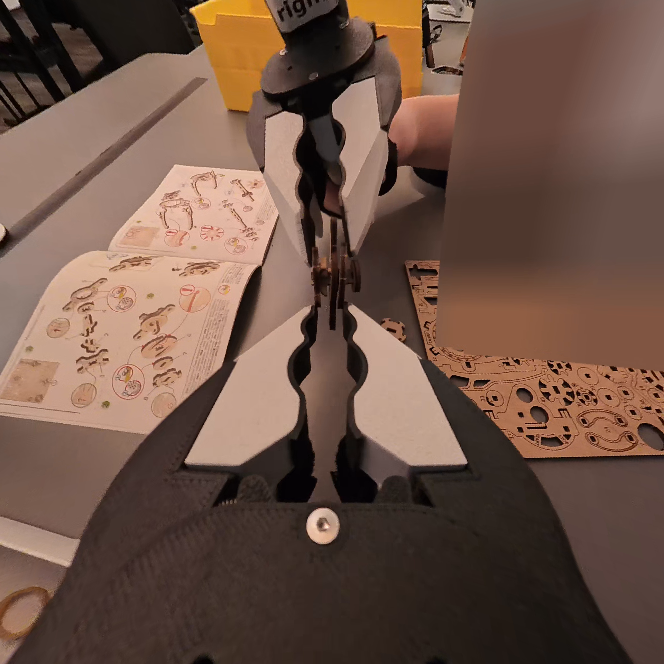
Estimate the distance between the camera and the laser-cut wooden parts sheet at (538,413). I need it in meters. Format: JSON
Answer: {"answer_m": 0.181}
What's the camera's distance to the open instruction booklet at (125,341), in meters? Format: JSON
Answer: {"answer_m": 0.190}
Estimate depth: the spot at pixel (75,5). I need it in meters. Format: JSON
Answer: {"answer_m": 0.550}
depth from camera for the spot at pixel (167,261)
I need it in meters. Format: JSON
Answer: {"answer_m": 0.229}
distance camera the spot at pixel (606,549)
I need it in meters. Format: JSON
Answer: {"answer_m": 0.143}
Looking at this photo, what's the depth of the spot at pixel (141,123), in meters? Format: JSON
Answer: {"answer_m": 0.398}
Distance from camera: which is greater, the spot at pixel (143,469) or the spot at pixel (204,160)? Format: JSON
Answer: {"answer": "spot at pixel (204,160)"}
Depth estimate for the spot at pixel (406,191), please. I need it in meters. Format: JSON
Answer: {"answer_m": 0.318}
